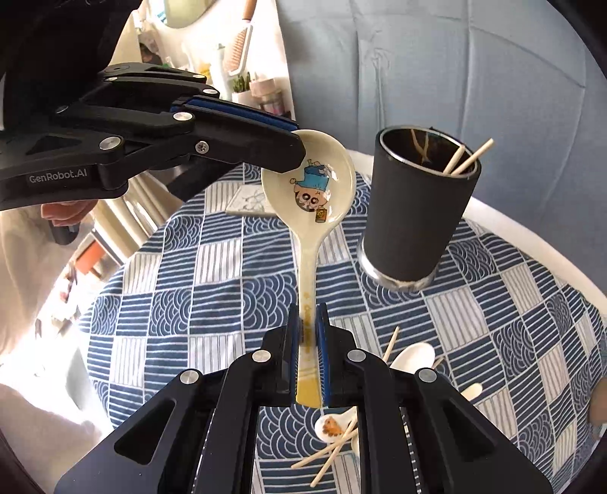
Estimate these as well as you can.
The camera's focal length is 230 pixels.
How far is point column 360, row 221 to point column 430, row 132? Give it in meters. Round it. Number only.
0.17
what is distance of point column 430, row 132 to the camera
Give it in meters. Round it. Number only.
0.20
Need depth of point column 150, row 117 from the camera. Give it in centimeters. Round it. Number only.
6
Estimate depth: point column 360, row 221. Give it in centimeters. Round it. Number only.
34
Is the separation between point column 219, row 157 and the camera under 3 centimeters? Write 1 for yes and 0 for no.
0
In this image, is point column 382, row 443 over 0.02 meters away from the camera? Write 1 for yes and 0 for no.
1
